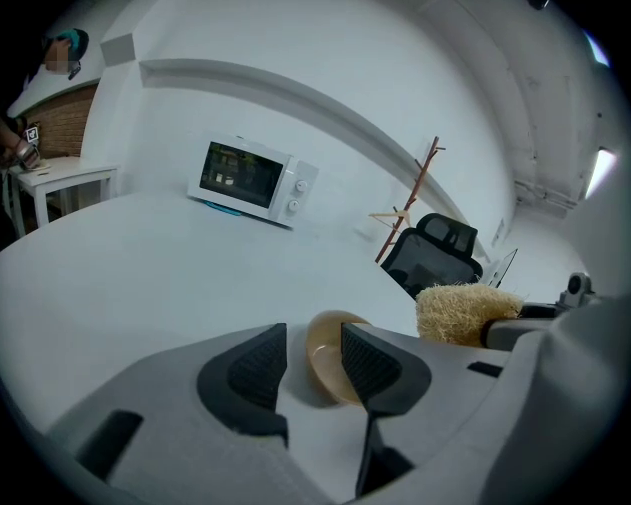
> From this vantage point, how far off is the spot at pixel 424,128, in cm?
78.1 cm
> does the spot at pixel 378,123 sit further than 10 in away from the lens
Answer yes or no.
yes
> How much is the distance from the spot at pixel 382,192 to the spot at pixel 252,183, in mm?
1007 mm
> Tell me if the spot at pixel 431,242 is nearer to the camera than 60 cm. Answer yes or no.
no
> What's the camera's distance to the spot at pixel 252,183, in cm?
46.3 cm
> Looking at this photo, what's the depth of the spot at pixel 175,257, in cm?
19.3 cm
